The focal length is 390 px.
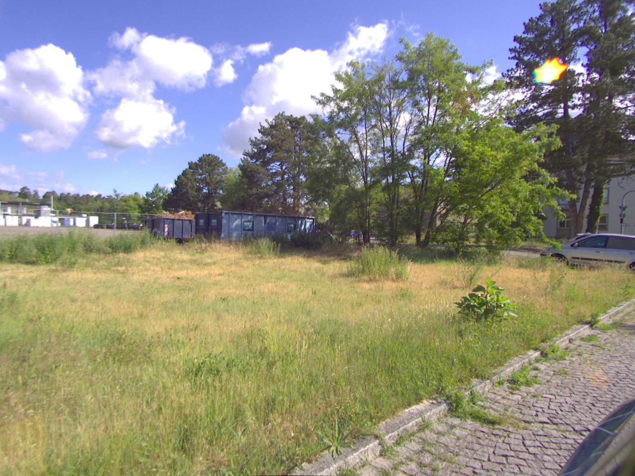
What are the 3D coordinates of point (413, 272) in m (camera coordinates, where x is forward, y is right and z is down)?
(12.30, 2.91, 1.02)

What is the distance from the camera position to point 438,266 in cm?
1415

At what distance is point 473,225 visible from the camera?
16.9 metres

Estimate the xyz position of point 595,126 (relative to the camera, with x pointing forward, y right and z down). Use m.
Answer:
(30.52, 20.54, -7.95)

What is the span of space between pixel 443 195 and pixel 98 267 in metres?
13.4

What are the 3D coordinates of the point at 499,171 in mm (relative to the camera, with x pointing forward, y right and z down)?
(17441, 7766, -2757)

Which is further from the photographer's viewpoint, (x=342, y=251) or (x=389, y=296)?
(x=342, y=251)

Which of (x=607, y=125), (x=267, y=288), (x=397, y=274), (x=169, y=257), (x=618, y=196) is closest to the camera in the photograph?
(x=267, y=288)

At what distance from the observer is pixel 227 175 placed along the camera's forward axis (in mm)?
72199

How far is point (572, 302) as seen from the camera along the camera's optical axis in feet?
24.6

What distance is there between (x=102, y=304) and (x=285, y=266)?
7157 millimetres

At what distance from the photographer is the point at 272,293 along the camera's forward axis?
842 centimetres

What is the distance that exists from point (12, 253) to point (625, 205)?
57246mm

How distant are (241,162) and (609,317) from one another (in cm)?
5276

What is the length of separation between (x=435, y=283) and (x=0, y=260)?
12500mm

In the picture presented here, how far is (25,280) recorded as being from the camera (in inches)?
343

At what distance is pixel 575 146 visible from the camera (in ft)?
123

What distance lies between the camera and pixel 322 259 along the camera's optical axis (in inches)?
605

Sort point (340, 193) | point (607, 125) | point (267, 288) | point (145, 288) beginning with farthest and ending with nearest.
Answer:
point (607, 125), point (340, 193), point (267, 288), point (145, 288)

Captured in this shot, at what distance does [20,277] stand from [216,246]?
7.78 metres

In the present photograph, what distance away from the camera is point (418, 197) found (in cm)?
1946

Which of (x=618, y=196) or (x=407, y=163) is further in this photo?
(x=618, y=196)

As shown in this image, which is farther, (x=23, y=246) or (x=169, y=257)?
(x=169, y=257)
